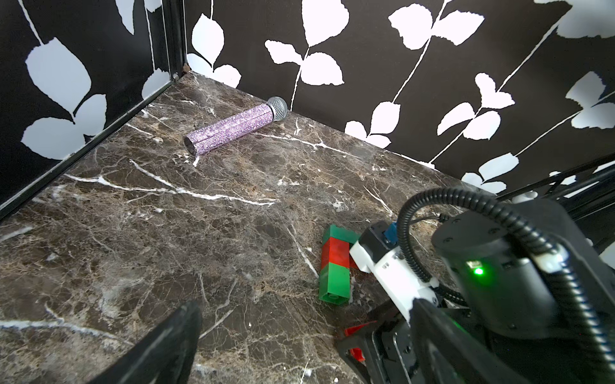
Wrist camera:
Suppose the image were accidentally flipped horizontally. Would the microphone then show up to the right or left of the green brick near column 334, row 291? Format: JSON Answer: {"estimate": "right"}
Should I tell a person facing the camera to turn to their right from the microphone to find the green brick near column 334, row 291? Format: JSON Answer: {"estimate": "no"}
